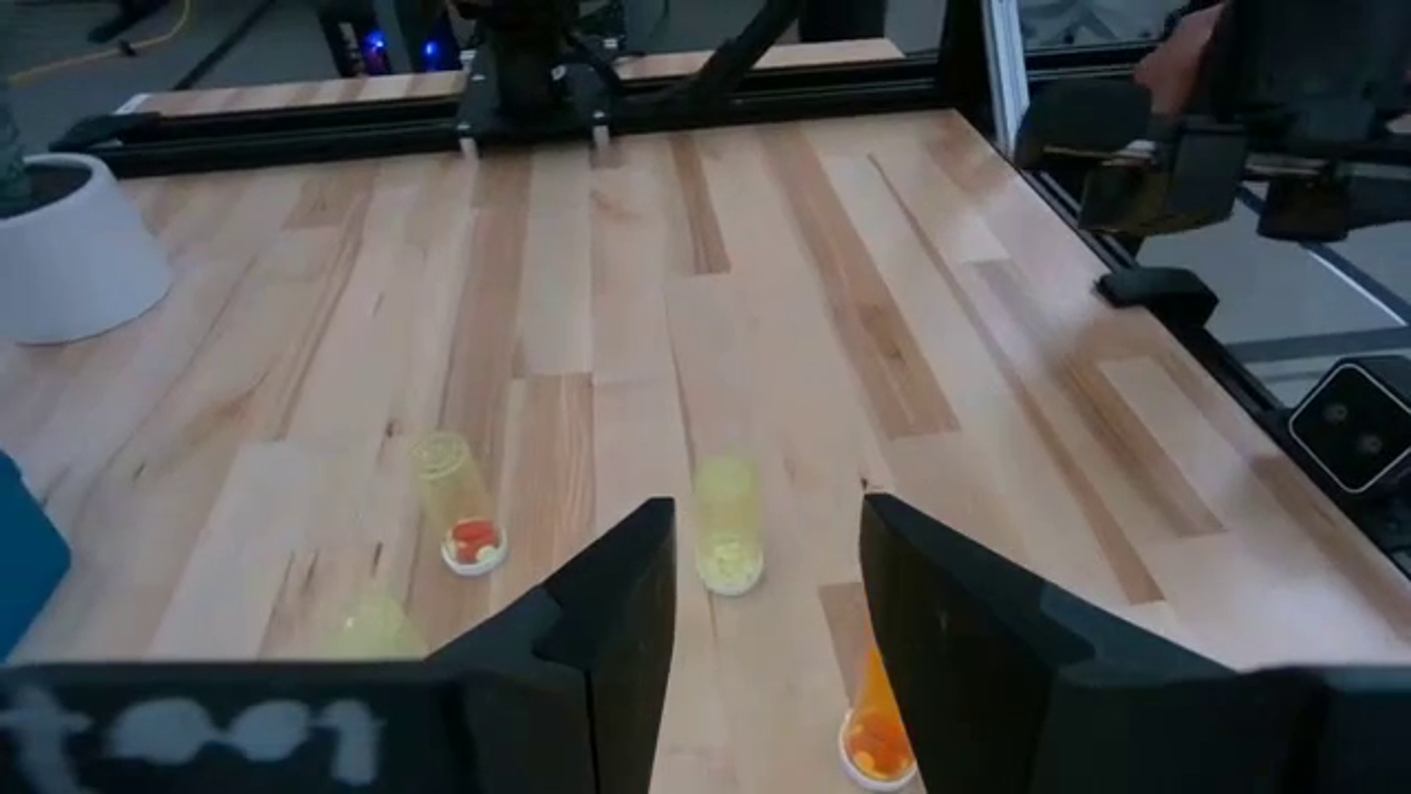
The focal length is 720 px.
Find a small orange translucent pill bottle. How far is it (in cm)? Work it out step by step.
Position in the image: (457, 506)
Edge pixels: (427, 515), (486, 492)
Apparent size = sqrt((486 - 427)^2 + (515 - 492)^2) = 63 px
True size: about 2.3 cm
Distance from the camera = focal length * true size / apparent size = 720 * 2.3 / 63 = 26.3 cm
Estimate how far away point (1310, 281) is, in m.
1.830
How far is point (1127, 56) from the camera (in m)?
0.634
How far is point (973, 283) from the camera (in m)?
0.430
